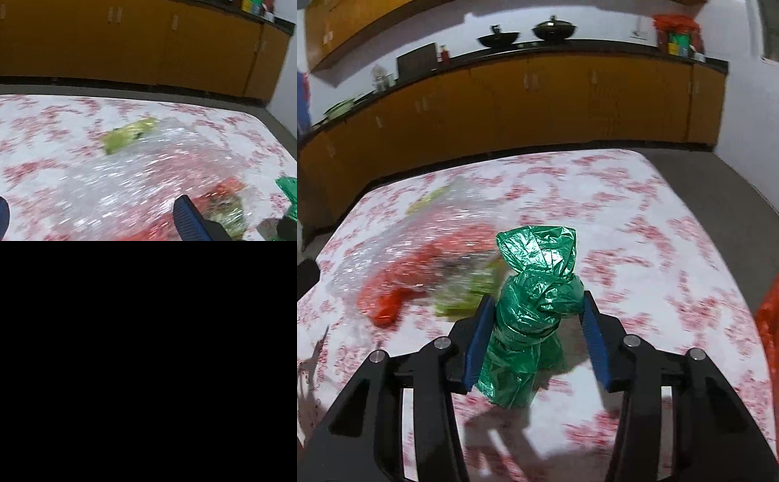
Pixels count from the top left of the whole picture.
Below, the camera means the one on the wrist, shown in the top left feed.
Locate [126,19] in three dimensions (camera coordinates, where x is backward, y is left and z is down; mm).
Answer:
(-1441, 113, -665)

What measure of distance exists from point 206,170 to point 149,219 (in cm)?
8.0

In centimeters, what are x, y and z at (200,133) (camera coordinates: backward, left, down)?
(-36.6, -8.2, 1.9)

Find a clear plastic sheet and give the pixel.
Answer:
(132, 164)

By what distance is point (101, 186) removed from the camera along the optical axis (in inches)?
8.23

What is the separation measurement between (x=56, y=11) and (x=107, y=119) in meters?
1.29

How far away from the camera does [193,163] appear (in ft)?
0.77

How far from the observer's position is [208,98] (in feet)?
6.30

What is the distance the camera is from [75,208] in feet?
0.63

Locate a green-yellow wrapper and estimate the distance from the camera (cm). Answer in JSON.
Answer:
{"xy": [226, 214], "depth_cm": 21.1}

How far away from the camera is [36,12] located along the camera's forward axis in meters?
1.26

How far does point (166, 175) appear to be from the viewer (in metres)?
0.22

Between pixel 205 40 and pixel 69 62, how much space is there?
98.4cm

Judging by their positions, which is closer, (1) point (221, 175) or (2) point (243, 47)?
(1) point (221, 175)

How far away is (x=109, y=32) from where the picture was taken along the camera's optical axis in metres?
1.46

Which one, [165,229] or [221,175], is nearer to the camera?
[165,229]

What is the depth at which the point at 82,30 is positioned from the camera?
1.41m

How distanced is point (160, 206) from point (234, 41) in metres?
1.77

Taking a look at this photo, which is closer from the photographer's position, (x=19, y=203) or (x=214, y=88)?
(x=19, y=203)

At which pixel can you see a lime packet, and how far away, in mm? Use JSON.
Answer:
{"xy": [129, 136], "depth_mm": 284}
